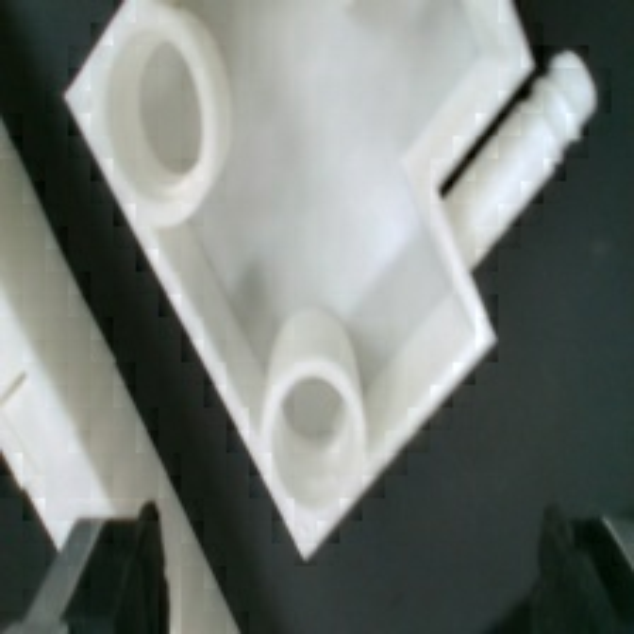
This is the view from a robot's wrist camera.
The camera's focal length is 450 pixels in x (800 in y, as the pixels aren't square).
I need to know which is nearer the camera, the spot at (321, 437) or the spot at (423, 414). The spot at (423, 414)
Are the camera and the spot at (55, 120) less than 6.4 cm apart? No
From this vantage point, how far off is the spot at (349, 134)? 14.6 cm
